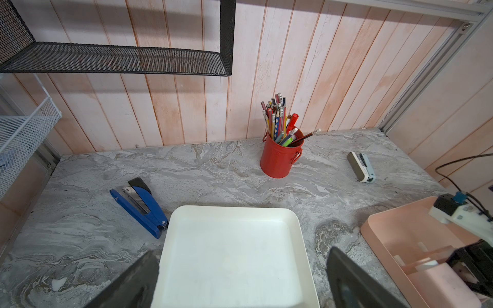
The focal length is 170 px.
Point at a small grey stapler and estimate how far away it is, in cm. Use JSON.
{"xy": [361, 166], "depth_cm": 51.0}
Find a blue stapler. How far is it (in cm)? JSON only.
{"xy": [141, 205], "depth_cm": 37.1}
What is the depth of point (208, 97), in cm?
48.1
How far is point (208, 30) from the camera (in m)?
0.381
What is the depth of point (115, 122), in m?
0.463
